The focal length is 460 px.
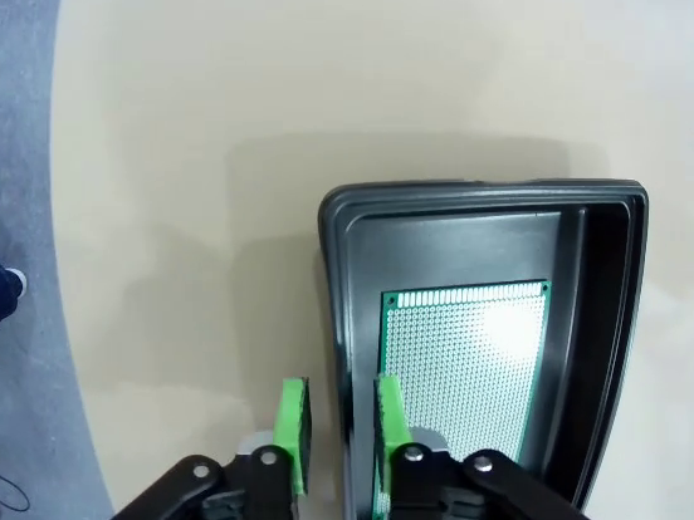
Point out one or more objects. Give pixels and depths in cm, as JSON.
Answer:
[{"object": "shallow black plastic tray", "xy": [601, 338], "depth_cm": 18.2}, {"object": "pale green perforated board", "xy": [463, 388], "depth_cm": 19.0}]

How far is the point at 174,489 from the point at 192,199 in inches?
3.71

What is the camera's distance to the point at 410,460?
103mm

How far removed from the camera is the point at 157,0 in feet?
0.415

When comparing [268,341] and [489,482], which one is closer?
[489,482]

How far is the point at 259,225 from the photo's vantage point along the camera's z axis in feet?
0.508

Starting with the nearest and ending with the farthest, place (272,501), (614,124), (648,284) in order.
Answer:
(272,501), (614,124), (648,284)

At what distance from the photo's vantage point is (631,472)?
0.853 ft

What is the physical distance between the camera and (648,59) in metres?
0.182

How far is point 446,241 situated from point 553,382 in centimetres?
9.8

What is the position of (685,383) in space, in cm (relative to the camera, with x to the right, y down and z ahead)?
(24.5, 8.8, 25.3)

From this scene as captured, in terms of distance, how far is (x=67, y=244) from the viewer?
0.138 m

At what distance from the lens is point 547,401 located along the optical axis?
204mm

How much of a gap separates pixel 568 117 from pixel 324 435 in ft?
0.571

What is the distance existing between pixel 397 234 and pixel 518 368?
0.090m

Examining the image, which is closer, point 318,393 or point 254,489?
point 254,489

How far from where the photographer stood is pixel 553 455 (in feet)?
0.689

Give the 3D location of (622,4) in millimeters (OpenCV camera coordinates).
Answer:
(139, -129, 171)
